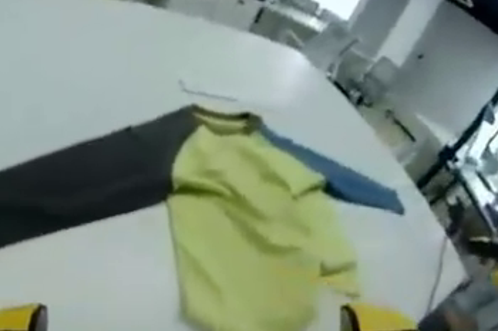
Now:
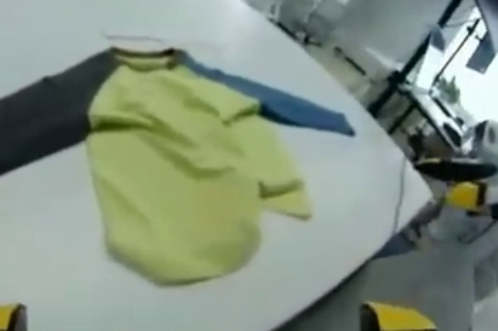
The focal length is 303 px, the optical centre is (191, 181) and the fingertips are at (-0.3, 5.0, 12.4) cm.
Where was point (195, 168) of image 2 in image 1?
[266, 243]
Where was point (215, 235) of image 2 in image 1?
[277, 309]
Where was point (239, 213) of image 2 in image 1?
[301, 291]
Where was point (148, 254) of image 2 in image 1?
[218, 322]
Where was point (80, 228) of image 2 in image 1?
[156, 289]
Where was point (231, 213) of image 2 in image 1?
[293, 290]
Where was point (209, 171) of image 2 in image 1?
[279, 247]
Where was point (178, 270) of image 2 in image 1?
out of view
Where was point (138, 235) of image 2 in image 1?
[210, 302]
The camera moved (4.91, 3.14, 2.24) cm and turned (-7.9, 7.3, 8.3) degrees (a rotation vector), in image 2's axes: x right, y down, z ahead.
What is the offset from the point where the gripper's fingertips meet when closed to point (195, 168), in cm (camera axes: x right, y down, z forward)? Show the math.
In image 1: (266, 243)
Lens distortion: too large to triangulate
Depth: about 37.4 cm
Right of the camera = (x - centre x) * depth / focal length = (195 - 191) * 37.4 / 303 = 0.5 cm
Down from the camera = (y - centre y) * depth / focal length = (168 - 181) * 37.4 / 303 = -1.6 cm
From the fingertips = (right, down, depth) - fingertips = (0.5, -1.6, 37.4) - (-0.3, 5.0, 12.4) = (0.8, -6.6, 25.0) cm
Between the fingers? no
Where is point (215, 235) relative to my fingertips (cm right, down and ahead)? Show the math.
In image 1: (277, 309)
Lens distortion: too large to triangulate
Depth: about 32.7 cm
Right of the camera = (x - centre x) * depth / focal length = (215 - 191) * 32.7 / 303 = 2.6 cm
Down from the camera = (y - centre y) * depth / focal length = (235 - 181) * 32.7 / 303 = 5.8 cm
From the fingertips = (right, down, depth) - fingertips = (2.6, 5.8, 32.7) - (-0.3, 5.0, 12.4) = (2.9, 0.8, 20.3) cm
Between the fingers? no
